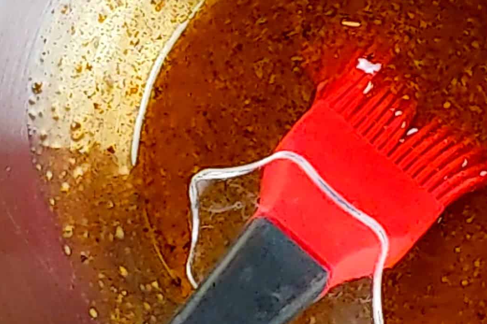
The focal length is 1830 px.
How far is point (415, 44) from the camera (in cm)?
49.0
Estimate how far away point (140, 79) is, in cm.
48.7
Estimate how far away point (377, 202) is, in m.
0.455
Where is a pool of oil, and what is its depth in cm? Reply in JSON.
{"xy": [464, 54], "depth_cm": 48.9}
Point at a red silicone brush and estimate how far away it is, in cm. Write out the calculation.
Pixel: (366, 174)
Edge pixels: (275, 224), (449, 130)
Size in the image = sqrt((449 - 275)**2 + (224 - 130)**2) = 198 px
True size ~ 5.0 cm
Distance from the camera = focal length * true size / size in the image = 1830 * 5.0 / 198 = 46.2 cm
